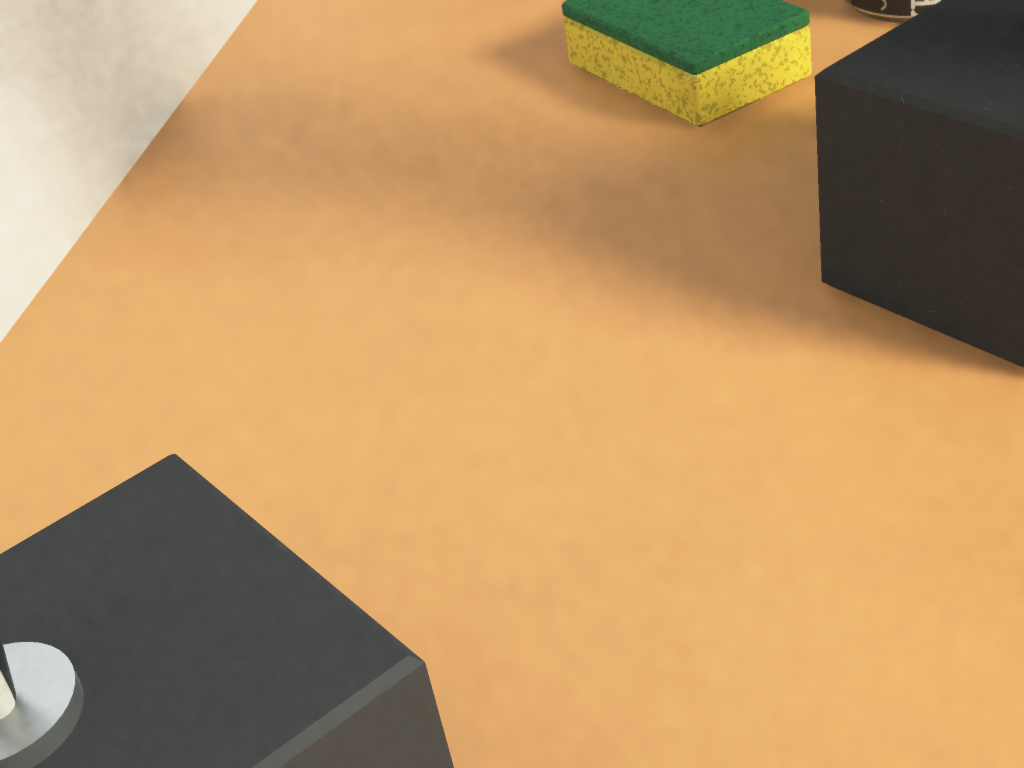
Input: What's the range from the camera to the sponge @ (691, 50), in cm? Answer in JSON.
Output: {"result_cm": 55.7}
Input: Find the distance between the spot at pixel (418, 346) and the camera. (Unit: cm) Answer in JSON.
Output: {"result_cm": 47.8}
Input: Which sits closer to the camera, the spot at pixel (965, 674) or the spot at pixel (129, 634), in this frame? Answer in JSON.
Output: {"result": "spot at pixel (129, 634)"}
Input: Along the viewing direction, how far away is the spot at pixel (201, 599), in cm? Answer in JSON.
Output: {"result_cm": 29.4}
Input: Estimate the camera's range to the spot at pixel (209, 673). (Unit: cm) Answer in JSON.
Output: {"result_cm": 27.8}
Input: Tell me the distance from the viewpoint to the spot at pixel (182, 604). (Unit: cm) Answer in JSON.
Output: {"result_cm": 29.4}
